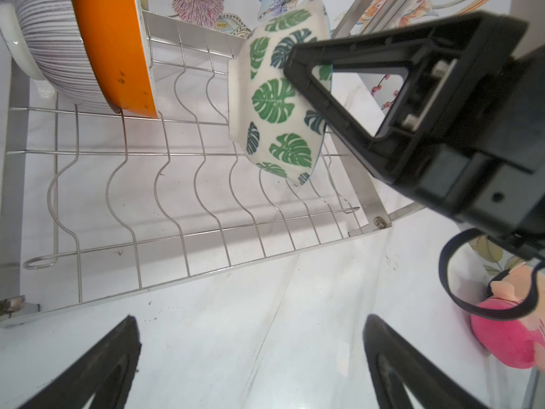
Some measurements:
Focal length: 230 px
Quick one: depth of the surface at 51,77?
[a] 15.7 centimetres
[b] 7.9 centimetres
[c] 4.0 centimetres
[a]

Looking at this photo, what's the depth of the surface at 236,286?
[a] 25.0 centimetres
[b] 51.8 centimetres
[a]

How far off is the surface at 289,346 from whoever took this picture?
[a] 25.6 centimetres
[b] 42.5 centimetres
[a]

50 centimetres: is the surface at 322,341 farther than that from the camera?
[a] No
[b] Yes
[a]

